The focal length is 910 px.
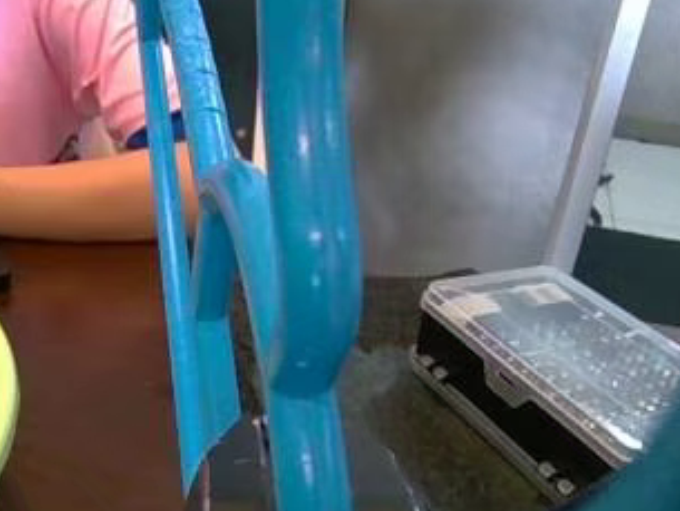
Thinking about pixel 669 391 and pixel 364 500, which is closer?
pixel 364 500

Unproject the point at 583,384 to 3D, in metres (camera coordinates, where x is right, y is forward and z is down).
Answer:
(0.103, 0.402, 0.056)

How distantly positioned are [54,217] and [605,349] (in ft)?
1.245

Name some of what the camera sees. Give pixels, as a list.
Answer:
- blue hanger [302, 251]

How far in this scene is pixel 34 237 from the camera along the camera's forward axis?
2.072ft

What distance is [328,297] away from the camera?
0.208 feet

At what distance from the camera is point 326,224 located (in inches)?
2.52

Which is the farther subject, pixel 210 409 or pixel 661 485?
pixel 210 409

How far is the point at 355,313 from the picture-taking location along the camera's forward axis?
65 millimetres

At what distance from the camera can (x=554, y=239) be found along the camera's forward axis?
1627mm

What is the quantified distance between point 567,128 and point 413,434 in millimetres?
1228

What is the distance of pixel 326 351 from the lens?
6.5cm

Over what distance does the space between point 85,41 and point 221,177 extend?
63.7cm

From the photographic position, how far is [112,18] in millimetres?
688

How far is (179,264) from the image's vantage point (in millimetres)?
178

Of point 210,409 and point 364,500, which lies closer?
point 364,500

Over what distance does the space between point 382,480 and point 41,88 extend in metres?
0.715

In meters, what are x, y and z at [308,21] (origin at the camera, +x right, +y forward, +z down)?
(-0.002, 0.066, -0.017)
